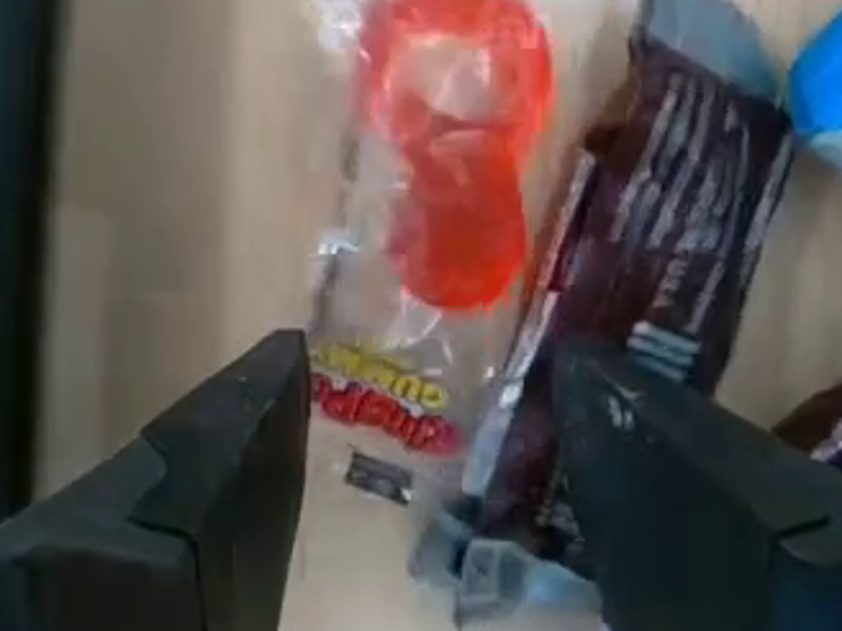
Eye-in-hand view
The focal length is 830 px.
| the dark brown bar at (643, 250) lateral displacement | right 2.6 cm |
